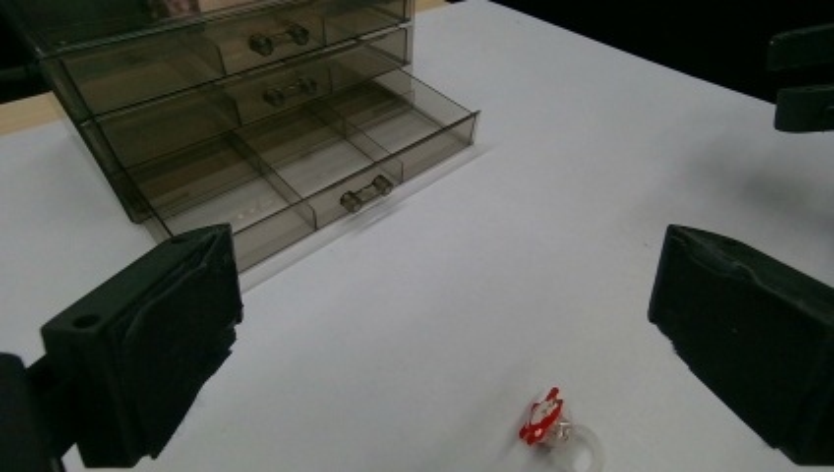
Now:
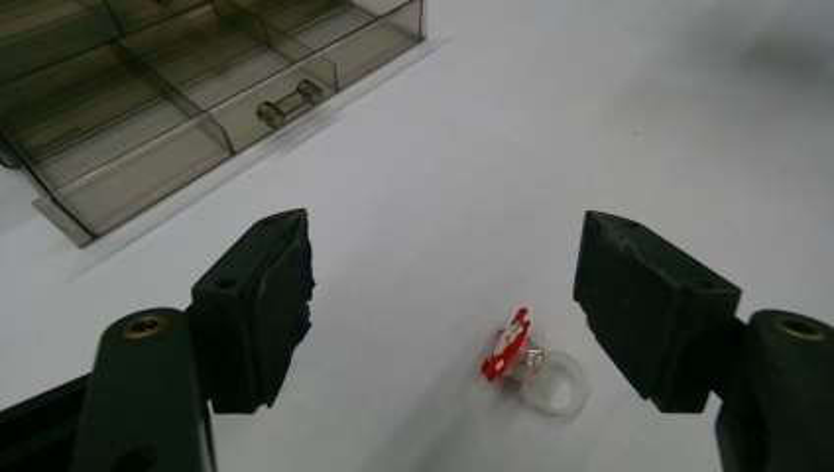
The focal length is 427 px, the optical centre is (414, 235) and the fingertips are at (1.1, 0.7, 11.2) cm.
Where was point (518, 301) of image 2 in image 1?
[550, 381]
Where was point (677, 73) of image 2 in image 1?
[683, 196]
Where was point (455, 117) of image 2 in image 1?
[497, 216]
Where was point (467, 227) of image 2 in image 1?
[507, 313]
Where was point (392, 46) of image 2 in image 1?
[446, 147]
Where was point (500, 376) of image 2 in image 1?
[537, 441]
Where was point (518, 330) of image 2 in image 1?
[553, 405]
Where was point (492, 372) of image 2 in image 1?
[531, 438]
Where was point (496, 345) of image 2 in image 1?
[533, 416]
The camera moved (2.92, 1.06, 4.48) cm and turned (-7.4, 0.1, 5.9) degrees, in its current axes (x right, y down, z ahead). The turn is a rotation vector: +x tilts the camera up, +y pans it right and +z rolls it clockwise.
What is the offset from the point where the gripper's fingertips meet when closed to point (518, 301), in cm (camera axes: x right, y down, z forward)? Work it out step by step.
In image 1: (550, 381)
Lens distortion: small
With the camera's turn undone = (550, 381) rotated by (7.4, -0.1, -5.9) degrees = (556, 308)
Shift in x = 556 - 518 = 38 px
Pixels from centre = 556 - 414 = 142 px
Depth = (focal length * move right - pixels from centre * move ahead) / shift = (427 * 2.92 - 142 * 4.48) / 38 = (1246.84 - 636.16) / 38 = 610.68 / 38 = 16.1 cm
Right of the camera = (x - centre x) * depth / focal length = (518 - 414) * 16.1 / 427 = 3.9 cm
Down from the camera = (y - centre y) * depth / focal length = (301 - 235) * 16.1 / 427 = 2.5 cm
Offset = (right, down, depth) - fingertips = (3.9, 2.5, 16.1) - (1.1, 0.7, 11.2) = (2.8, 1.8, 4.9) cm
Between the fingers? no
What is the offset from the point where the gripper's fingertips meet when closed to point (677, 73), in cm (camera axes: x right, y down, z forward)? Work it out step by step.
In image 1: (683, 196)
Lens distortion: small
With the camera's turn undone = (683, 196) rotated by (7.4, -0.1, -5.9) degrees = (680, 111)
Shift in y = 111 - 73 = 38 px
Pixels from centre = 111 - 235 = -124 px
Depth = (focal length * move down - pixels from centre * move ahead) / shift = (427 * 1.06 - (-124) * 4.48) / 38 = (452.62 - (-555.52)) / 38 = 1008.14 / 38 = 26.5 cm
Right of the camera: about 16.4 cm
Down from the camera: about -10.2 cm
Offset = (right, down, depth) - fingertips = (16.4, -10.2, 26.5) - (1.1, 0.7, 11.2) = (15.3, -10.9, 15.3) cm
Between the fingers? no
